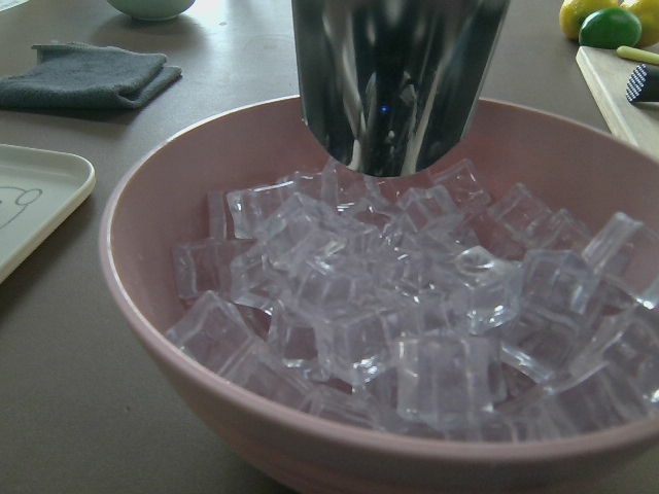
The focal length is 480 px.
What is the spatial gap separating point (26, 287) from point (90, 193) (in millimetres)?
83

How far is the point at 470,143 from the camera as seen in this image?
239mm

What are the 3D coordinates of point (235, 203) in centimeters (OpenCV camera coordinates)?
(-4.2, -2.1, 21.3)

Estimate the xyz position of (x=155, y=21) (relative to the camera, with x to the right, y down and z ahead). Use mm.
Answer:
(-218, -287, 600)

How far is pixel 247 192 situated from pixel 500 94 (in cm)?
35.1

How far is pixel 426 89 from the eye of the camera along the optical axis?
0.545 ft

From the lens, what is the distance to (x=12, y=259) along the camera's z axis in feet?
0.844

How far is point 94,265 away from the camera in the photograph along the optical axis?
10.65 inches

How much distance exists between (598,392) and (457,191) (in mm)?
122

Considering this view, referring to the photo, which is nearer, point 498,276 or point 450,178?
point 498,276

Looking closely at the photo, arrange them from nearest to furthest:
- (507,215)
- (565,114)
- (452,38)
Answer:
1. (452,38)
2. (507,215)
3. (565,114)

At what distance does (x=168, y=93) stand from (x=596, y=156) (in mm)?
372

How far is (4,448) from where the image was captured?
0.623 ft

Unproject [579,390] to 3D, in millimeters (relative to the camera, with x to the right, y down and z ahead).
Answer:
(74, 42, 142)

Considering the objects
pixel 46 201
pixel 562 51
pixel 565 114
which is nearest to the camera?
pixel 46 201

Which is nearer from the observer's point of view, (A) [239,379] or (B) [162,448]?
(A) [239,379]

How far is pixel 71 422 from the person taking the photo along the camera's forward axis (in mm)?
200

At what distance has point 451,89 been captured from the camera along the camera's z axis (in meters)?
0.169

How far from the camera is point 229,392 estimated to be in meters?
0.097

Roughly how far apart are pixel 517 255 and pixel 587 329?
5.5 centimetres

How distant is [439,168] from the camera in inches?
9.59

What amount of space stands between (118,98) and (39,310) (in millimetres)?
227

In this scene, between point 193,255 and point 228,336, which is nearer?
point 228,336
